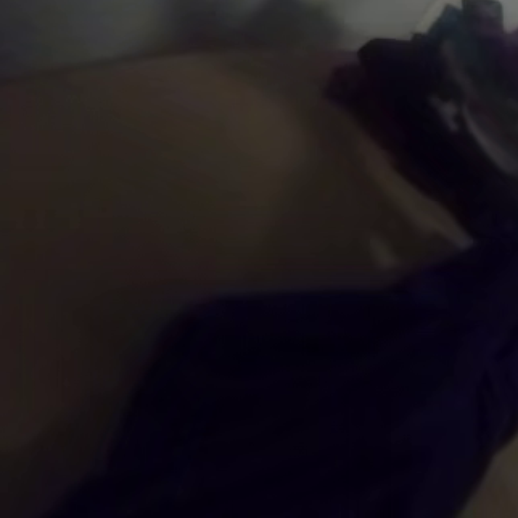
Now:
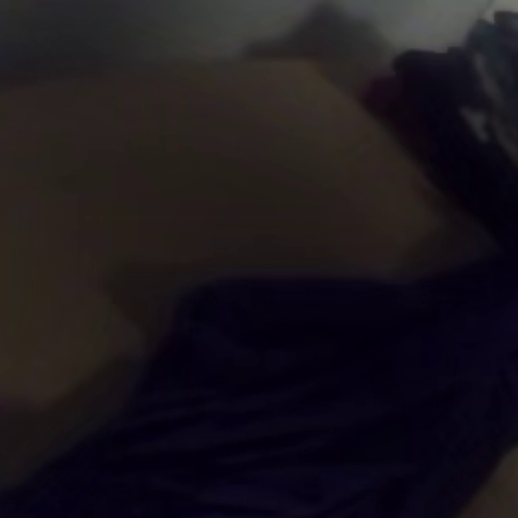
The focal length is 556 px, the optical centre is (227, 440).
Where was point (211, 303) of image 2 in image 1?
[192, 329]
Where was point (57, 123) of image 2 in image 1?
[10, 133]
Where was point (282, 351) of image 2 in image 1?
[268, 374]
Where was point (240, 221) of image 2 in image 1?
[211, 230]
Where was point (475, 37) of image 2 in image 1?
[442, 25]
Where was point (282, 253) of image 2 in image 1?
[257, 263]
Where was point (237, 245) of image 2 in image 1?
[210, 257]
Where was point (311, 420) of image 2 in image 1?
[303, 446]
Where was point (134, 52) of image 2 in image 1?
[84, 48]
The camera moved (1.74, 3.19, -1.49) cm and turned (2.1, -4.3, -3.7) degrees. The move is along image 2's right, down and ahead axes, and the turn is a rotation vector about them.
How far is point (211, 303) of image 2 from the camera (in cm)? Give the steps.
Same point in image 1: (192, 329)
Lens distortion: small
With the camera's turn undone = (192, 329) rotated by (-2.1, 4.3, 3.7) degrees = (240, 350)
Parallax in y = 350 - 303 = 47 px
Pixels from centre = 350 - 440 = -90 px
Depth = (focal length * move down - pixels from centre * move ahead) / parallax = (556 * 3.19 - (-90) * (-1.49)) / 47 = (1773.64 - 134.1) / 47 = 1639.54 / 47 = 34.9 cm
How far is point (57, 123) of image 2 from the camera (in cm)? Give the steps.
Same point in image 1: (10, 133)
Lens distortion: too large to triangulate
Estimated depth: about 41.4 cm
